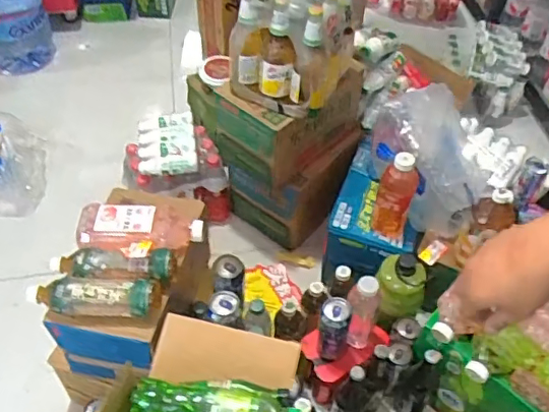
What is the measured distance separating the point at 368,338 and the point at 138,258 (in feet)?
1.97

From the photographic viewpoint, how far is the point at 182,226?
1089 mm

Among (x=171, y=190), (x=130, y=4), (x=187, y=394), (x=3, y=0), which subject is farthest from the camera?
(x=130, y=4)

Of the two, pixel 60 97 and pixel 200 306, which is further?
pixel 60 97

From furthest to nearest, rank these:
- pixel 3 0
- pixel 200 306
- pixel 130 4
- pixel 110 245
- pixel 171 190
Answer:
pixel 130 4
pixel 3 0
pixel 171 190
pixel 200 306
pixel 110 245

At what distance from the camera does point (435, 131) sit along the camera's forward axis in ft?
3.96

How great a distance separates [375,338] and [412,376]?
152 millimetres

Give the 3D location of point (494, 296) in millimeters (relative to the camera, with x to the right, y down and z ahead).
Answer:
(183, 75, 473)

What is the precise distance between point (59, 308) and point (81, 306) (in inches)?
1.55

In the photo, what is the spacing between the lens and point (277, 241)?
157.9cm

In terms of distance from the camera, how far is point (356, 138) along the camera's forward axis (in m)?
1.53

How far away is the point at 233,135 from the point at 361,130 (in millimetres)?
380

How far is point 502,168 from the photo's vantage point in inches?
55.15

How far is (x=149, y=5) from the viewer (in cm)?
217.1

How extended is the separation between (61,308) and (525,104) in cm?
161.6

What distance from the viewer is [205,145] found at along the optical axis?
1497mm

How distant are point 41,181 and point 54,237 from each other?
167 mm

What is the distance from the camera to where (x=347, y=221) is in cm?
136.4

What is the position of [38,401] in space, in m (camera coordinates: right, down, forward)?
(-0.561, 0.464, 1.387)

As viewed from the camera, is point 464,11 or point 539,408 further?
point 464,11

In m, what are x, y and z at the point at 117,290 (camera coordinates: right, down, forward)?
(-0.262, 0.141, 0.973)

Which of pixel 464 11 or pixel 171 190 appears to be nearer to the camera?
pixel 171 190

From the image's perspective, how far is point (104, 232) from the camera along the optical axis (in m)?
1.04
